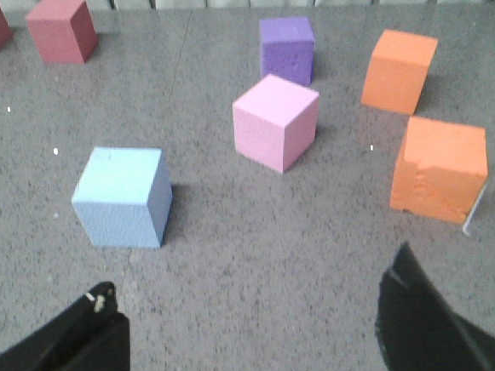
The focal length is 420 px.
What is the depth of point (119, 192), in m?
0.328
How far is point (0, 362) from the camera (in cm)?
7.6
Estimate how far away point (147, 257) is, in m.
0.359
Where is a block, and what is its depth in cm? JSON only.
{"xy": [121, 200], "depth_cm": 32.3}
